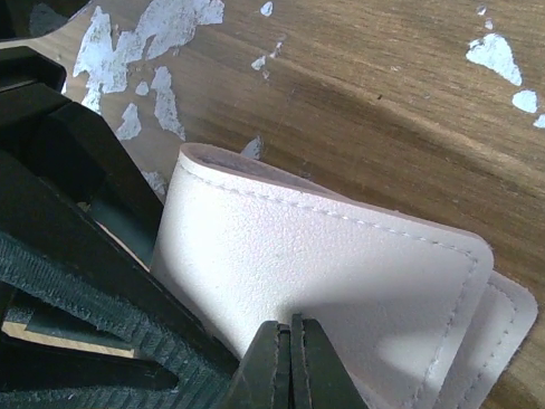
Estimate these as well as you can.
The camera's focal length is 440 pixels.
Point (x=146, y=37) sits 16.6 centimeters from the camera.
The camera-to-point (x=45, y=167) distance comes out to 10.8 centimeters.
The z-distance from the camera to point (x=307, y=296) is 9.2 centimeters.
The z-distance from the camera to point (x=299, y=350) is 7.8 centimeters.
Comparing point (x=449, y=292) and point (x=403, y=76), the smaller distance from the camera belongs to point (x=449, y=292).
